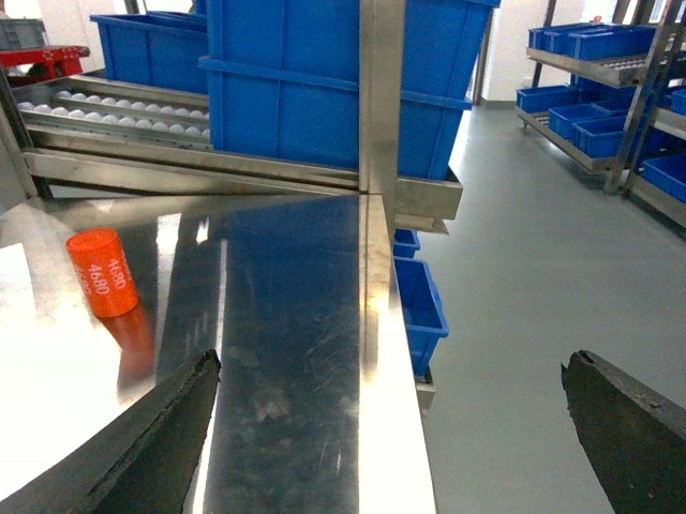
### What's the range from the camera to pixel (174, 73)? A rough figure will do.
That's 116 centimeters.

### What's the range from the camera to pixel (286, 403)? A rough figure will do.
That's 35 centimeters.

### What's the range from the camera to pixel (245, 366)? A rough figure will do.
That's 39 centimeters.

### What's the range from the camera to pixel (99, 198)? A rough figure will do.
That's 74 centimeters.

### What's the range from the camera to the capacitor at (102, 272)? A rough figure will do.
That's 42 centimeters.

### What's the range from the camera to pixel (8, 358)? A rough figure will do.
That's 40 centimeters.

